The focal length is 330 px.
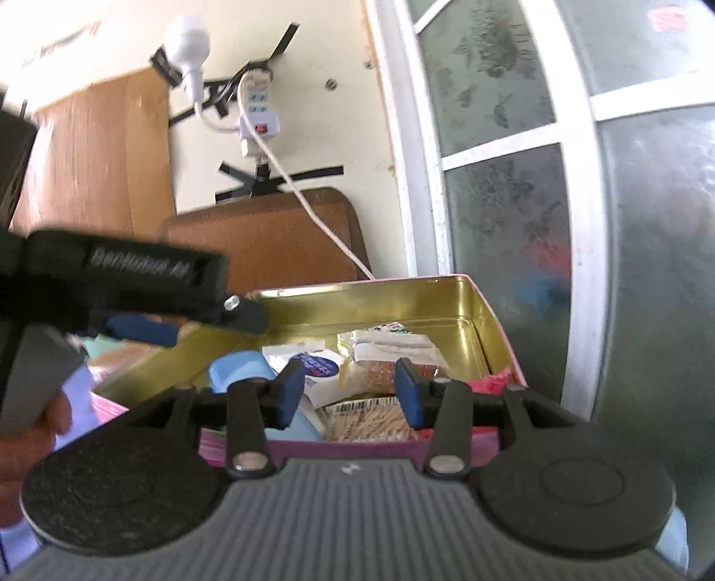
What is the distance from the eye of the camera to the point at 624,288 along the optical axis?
217 mm

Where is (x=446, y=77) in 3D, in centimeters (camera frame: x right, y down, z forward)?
(16.7, -34.9, 45.8)

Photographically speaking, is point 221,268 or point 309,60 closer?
point 221,268

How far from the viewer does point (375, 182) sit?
61.5 centimetres

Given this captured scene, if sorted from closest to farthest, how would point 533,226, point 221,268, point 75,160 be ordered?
point 221,268
point 533,226
point 75,160

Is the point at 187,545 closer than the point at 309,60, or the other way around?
the point at 187,545

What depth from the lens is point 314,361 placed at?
1.080ft

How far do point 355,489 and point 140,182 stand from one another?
0.63 meters

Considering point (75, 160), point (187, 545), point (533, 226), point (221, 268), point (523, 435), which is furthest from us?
point (75, 160)

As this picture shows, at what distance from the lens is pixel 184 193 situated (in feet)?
1.75

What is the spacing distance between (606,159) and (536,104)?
140 mm

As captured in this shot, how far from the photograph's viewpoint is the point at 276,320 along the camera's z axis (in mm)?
480

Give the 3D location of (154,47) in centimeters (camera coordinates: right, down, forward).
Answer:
(-39.1, -48.8, 46.2)

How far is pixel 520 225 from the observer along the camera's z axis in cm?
39.0

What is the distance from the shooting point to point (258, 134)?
486mm

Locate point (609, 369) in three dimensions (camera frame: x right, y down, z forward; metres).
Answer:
(0.250, 0.079, 0.237)

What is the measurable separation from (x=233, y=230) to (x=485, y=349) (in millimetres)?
430

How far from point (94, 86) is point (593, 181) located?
820 mm

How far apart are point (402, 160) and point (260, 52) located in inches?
14.15

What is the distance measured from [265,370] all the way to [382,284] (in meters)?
0.23

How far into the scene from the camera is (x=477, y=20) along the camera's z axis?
1.087 feet

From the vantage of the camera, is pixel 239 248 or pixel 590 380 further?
pixel 239 248

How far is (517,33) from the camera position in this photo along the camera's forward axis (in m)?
0.28
